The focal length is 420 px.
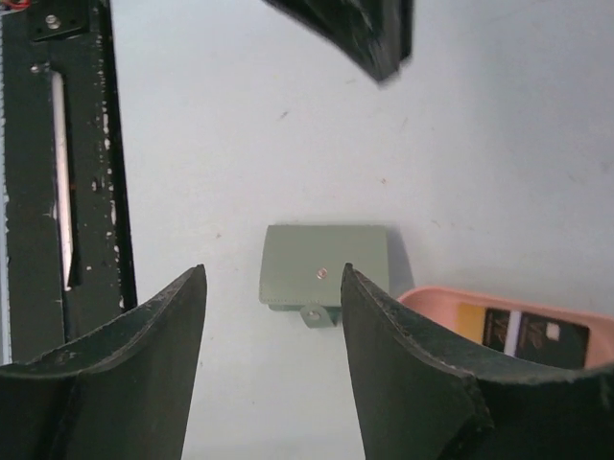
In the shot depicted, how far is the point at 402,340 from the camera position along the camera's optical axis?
0.280ft

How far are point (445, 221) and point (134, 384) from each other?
341 millimetres

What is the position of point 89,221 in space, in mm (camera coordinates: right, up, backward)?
(-218, 8, -398)

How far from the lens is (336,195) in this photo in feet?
1.270

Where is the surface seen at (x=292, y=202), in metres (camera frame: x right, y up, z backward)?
(-0.015, 0.026, -0.389)

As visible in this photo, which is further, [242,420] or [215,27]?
[215,27]

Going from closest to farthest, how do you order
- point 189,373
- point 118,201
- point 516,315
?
point 189,373, point 516,315, point 118,201

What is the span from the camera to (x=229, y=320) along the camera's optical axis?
375mm

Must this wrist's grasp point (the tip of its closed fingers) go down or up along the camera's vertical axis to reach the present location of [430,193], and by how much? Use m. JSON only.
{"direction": "up", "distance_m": 0.050}

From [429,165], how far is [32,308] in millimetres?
403

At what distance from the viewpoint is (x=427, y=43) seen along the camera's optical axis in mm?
406

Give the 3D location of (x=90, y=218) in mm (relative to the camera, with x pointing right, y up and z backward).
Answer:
(-217, 11, -399)

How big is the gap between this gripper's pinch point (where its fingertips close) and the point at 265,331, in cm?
23.5

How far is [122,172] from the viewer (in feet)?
1.348

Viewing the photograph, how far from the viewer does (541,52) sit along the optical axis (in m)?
0.395

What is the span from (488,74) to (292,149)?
19.5 centimetres

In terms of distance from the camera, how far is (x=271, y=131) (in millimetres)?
403

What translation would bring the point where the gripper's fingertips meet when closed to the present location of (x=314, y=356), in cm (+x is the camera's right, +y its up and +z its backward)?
(1.8, -9.4, -21.5)

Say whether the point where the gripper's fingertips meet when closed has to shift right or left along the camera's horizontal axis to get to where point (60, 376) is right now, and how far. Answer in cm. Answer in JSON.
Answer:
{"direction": "left", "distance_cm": 2.1}

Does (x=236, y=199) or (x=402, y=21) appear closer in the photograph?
(x=402, y=21)

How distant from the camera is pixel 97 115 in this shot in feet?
1.373

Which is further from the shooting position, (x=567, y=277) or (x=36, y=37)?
(x=36, y=37)

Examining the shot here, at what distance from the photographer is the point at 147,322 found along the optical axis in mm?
91

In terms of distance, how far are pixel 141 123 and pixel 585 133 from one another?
1.372ft

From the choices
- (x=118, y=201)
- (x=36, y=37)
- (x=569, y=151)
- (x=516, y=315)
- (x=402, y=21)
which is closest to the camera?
(x=402, y=21)

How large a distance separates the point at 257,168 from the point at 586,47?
0.321 metres

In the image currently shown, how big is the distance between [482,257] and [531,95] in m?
0.157
